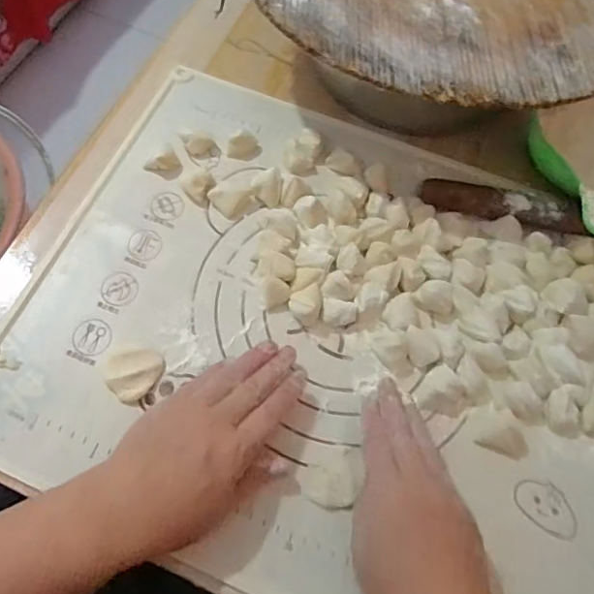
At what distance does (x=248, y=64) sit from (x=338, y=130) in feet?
0.423

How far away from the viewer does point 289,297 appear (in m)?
0.442

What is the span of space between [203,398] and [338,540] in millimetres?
127

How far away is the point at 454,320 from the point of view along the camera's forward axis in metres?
0.472

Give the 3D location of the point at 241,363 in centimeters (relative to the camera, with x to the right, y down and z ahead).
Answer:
(-4.2, 4.6, 39.7)

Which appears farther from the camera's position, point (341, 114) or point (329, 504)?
point (341, 114)

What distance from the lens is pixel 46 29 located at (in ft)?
3.724

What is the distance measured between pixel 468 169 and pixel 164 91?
1.003 feet

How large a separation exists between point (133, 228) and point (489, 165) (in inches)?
13.34

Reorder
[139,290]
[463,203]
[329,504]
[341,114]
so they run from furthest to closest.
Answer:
[341,114] → [463,203] → [139,290] → [329,504]

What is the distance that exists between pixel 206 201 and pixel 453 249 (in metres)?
0.221

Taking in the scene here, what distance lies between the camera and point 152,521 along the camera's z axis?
1.048ft

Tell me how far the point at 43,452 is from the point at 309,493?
0.605 ft

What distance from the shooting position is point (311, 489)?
0.392m

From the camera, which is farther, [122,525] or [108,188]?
[108,188]

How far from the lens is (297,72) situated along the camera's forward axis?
564mm

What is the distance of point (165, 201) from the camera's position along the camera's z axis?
0.468 m

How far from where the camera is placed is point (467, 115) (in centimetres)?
51.6

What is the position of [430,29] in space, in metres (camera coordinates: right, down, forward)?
(0.106, -0.216, 0.427)

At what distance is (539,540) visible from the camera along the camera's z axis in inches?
16.33

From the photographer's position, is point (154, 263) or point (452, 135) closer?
point (154, 263)

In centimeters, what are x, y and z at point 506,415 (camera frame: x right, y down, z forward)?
(15.0, 8.3, 43.5)

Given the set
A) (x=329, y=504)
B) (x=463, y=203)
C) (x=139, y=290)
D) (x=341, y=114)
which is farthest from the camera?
(x=341, y=114)
